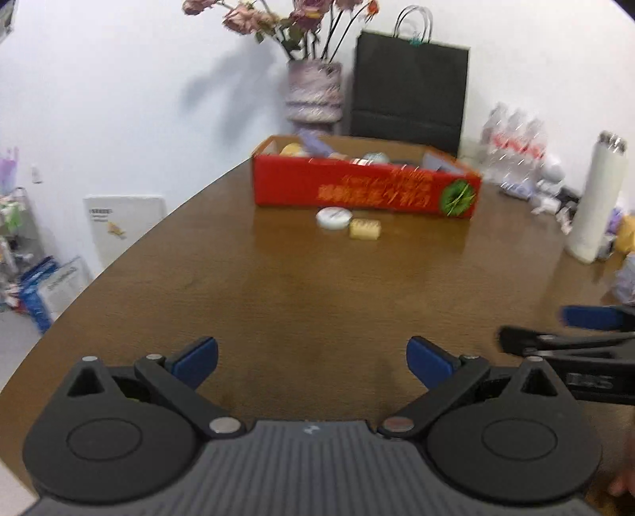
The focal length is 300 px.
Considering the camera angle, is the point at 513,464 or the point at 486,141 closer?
the point at 513,464

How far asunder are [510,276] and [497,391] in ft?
0.824

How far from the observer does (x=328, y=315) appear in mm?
215

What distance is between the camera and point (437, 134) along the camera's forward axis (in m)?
0.566

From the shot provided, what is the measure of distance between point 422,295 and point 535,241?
288mm

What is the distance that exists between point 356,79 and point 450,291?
0.512m

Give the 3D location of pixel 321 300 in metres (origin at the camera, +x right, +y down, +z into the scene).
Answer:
(0.006, 0.027, 0.230)

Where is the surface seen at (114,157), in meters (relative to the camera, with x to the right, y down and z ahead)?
(-0.690, -0.373, 0.805)

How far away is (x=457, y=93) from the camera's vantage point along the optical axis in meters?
0.505

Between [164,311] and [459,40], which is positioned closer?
[164,311]

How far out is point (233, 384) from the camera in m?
0.158

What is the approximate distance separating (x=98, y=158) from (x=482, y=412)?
3.904 ft

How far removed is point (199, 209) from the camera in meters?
0.380

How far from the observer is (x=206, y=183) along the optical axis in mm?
824

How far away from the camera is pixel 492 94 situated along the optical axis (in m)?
0.571

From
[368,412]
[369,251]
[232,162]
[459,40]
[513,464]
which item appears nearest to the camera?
[513,464]

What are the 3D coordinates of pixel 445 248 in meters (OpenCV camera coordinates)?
(0.152, -0.020, 0.317)

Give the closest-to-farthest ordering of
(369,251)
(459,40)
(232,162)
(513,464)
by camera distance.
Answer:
(513,464) < (369,251) < (459,40) < (232,162)

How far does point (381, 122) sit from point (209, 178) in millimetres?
515

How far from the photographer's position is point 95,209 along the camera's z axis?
0.914 m

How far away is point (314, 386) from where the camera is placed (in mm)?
161

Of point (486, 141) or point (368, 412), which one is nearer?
point (368, 412)

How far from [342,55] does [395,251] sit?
57.4cm
